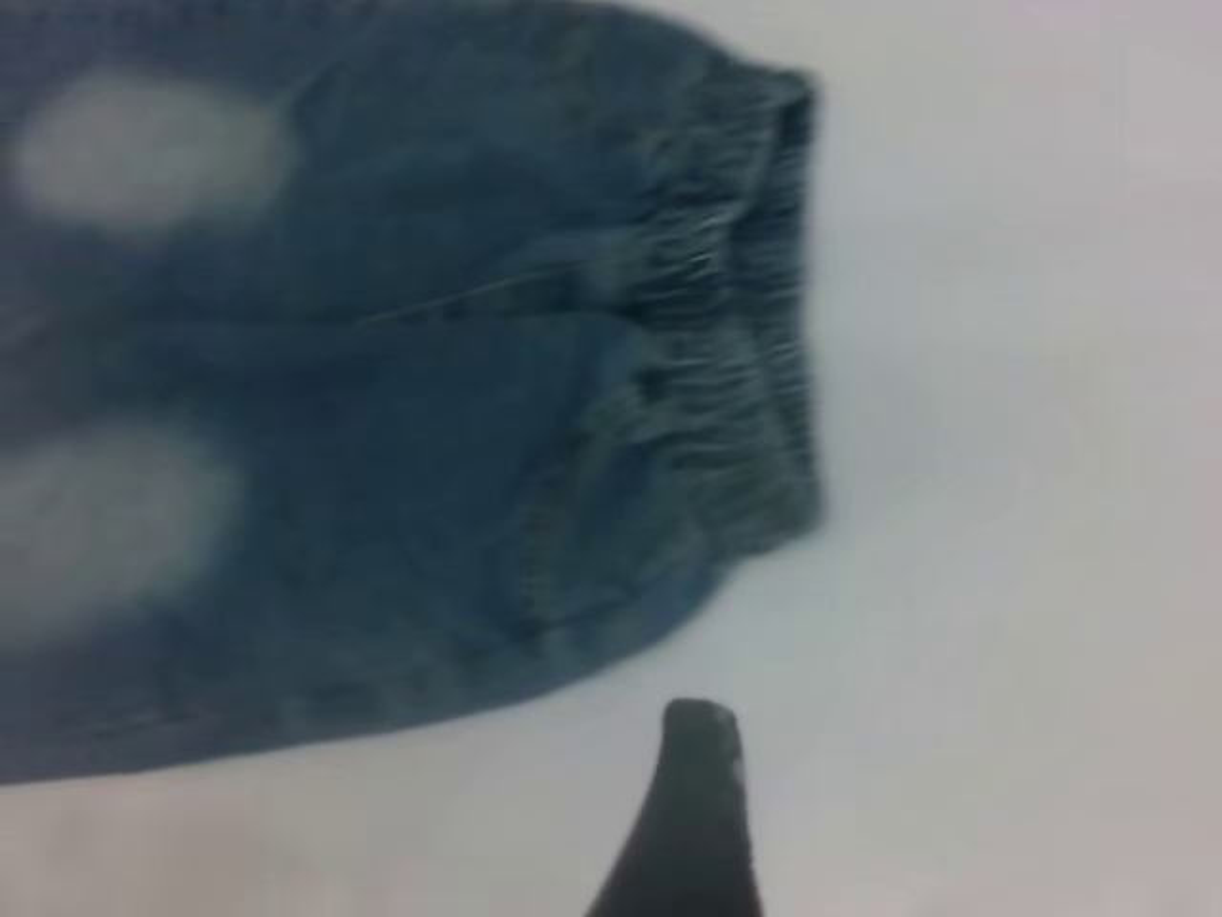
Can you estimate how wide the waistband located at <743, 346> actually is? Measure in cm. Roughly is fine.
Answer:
About 8 cm
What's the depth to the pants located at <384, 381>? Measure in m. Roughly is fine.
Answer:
About 0.54 m
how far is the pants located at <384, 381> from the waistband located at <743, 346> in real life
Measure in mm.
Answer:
About 165 mm
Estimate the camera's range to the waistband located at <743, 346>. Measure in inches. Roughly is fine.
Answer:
About 20 in
